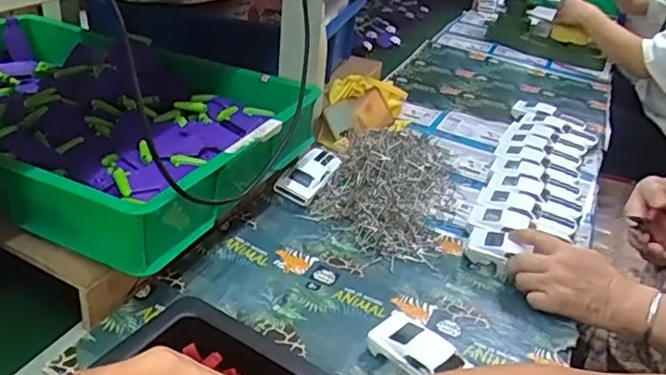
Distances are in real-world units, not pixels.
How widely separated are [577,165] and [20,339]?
818mm

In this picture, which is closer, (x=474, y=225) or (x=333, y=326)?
(x=333, y=326)

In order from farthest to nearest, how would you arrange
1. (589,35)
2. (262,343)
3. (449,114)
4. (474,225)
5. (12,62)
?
(589,35), (449,114), (12,62), (474,225), (262,343)

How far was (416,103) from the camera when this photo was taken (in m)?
1.12

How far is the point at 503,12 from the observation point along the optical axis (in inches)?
62.02

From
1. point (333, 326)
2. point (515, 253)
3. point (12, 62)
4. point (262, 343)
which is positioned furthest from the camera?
point (12, 62)

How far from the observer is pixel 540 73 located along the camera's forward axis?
1.34 meters

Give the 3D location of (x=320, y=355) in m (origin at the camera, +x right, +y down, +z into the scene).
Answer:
(-0.012, 0.159, 0.557)

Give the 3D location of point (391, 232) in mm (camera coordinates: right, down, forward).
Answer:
(72, 55, 723)

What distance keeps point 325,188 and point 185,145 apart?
0.673ft

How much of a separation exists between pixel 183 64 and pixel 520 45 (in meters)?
0.93

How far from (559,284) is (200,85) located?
52.0cm

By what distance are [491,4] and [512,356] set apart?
4.587ft

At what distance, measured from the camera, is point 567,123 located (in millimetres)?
1049

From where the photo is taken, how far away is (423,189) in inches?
32.48

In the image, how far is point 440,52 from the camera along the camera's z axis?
54.90 inches

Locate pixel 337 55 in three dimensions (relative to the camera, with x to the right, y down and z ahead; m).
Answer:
(0.007, -0.238, 1.043)

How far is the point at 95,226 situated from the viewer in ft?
1.85

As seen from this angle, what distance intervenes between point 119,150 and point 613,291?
0.56m

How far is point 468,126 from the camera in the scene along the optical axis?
41.85 inches

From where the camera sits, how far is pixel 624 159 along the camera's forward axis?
4.408ft

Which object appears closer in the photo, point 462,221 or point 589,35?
point 462,221

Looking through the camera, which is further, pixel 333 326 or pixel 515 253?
pixel 515 253
